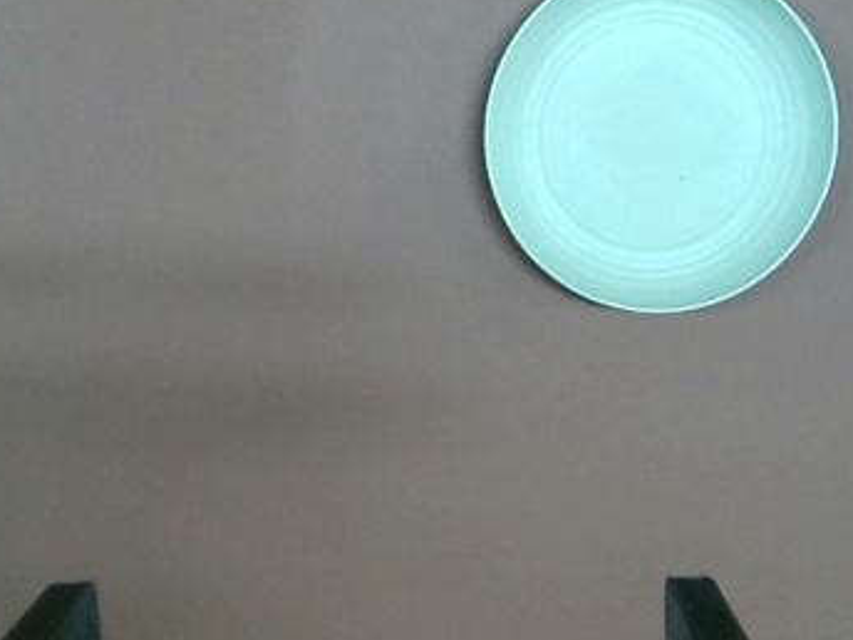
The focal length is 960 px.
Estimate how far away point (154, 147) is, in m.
0.618
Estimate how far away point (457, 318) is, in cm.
63.1
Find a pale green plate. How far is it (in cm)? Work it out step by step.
Location: (665, 105)
Opposite edges: (487, 133), (836, 133)
Apparent size = 836 - 487 = 349 px
True size ~ 22.0 cm
Depth = focal length * true size / apparent size = 960 * 22.0 / 349 = 60.5 cm
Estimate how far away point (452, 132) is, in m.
0.618
